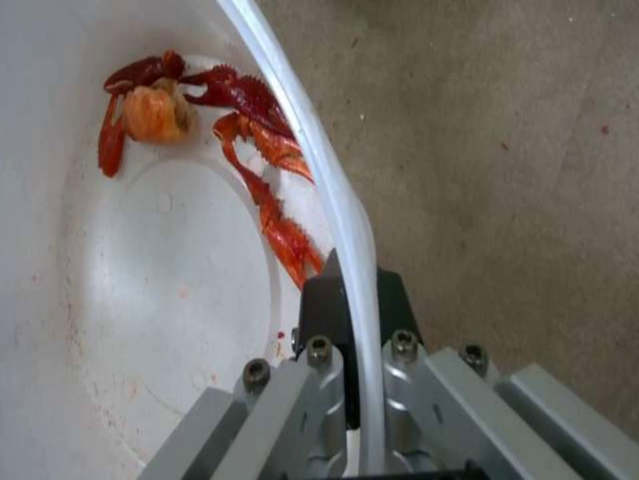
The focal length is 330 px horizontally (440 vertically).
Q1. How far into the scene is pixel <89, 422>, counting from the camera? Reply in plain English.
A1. The camera sees pixel <89, 422> at a depth of 7.7 inches.

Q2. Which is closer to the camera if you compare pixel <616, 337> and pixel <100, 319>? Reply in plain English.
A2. The nearer to the camera, of pixel <616, 337> and pixel <100, 319>, is pixel <100, 319>.

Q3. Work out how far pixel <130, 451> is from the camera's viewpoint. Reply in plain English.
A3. Looking through the camera, pixel <130, 451> is about 7.6 inches away.

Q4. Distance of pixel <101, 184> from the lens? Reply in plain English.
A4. From where the picture was taken, pixel <101, 184> is about 7.8 inches away.

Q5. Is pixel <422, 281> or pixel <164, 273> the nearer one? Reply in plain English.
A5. Between pixel <422, 281> and pixel <164, 273>, the one closer to the camera is pixel <164, 273>.

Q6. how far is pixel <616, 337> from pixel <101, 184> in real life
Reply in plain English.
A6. Pixel <101, 184> and pixel <616, 337> sit about 32.5 inches from each other.

